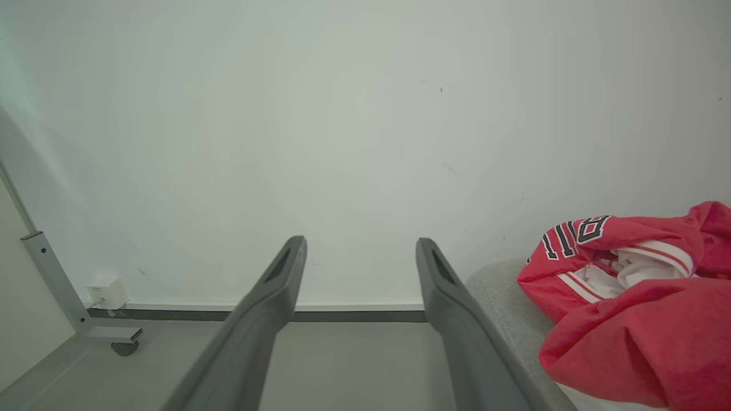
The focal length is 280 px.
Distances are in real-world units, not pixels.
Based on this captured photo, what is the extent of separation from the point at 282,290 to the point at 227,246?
761 mm

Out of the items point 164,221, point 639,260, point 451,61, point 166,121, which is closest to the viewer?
point 639,260

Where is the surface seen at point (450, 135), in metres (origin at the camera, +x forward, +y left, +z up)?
(0.580, -0.181, 0.198)

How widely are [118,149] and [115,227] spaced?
0.239 metres

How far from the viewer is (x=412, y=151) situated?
603 millimetres

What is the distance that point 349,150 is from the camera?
0.617 m

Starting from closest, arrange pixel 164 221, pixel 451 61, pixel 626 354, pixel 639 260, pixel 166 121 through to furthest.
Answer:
pixel 626 354, pixel 639 260, pixel 451 61, pixel 166 121, pixel 164 221

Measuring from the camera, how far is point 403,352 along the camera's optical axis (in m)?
0.705

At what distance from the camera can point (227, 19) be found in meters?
0.537

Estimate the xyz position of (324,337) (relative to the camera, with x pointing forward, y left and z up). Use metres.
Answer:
(0.779, 0.111, -0.302)

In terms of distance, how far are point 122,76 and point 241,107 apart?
11.40 inches

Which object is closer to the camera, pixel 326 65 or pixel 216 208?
pixel 326 65

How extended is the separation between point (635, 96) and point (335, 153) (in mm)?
607

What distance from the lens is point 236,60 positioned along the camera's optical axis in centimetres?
56.7

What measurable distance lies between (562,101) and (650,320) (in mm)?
510

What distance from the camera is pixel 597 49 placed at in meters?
0.487

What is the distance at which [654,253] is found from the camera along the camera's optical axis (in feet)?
0.801

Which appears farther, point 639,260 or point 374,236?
point 374,236

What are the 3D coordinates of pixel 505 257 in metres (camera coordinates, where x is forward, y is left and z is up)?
(0.681, -0.348, -0.068)

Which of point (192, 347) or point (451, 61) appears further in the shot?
point (192, 347)

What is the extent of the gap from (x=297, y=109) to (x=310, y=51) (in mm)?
114

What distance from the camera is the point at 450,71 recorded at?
53.3 centimetres

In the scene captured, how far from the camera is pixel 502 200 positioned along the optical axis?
624 mm
